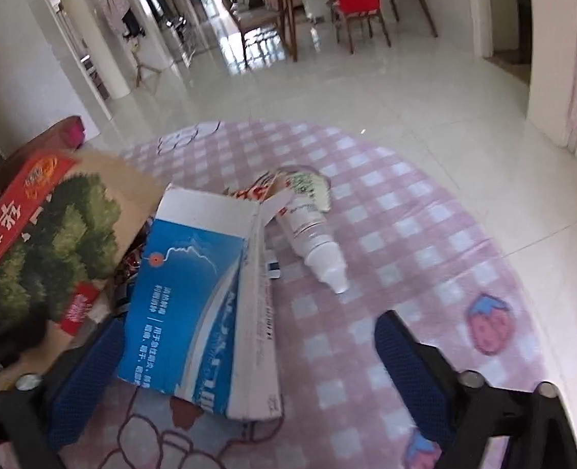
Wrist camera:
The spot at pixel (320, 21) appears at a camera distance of 328.3 cm.
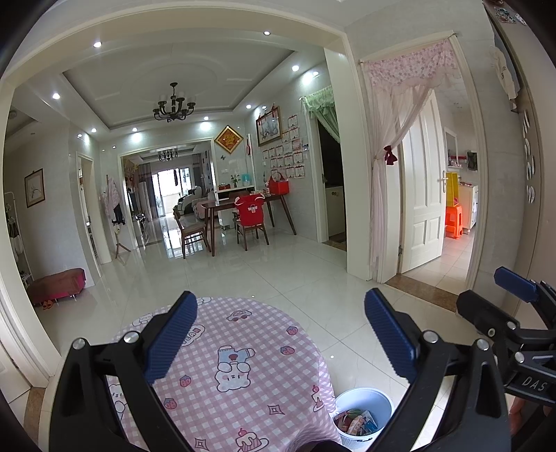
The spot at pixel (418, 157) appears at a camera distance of 163.7 cm.
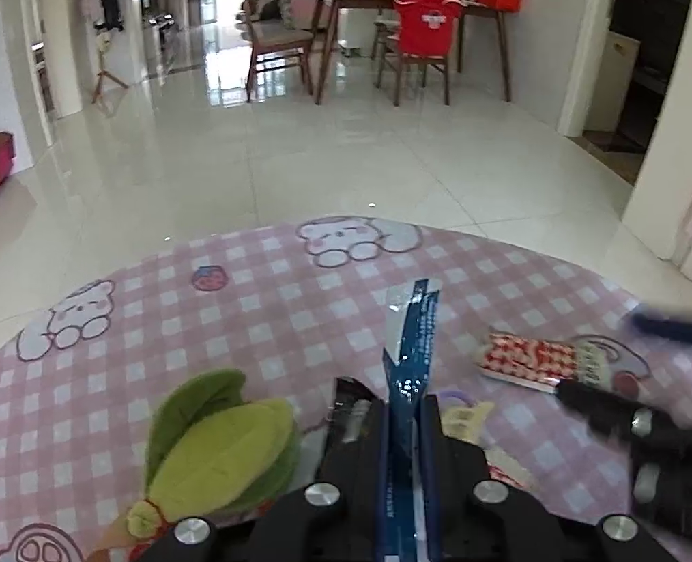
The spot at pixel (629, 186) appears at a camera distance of 181.9 cm.
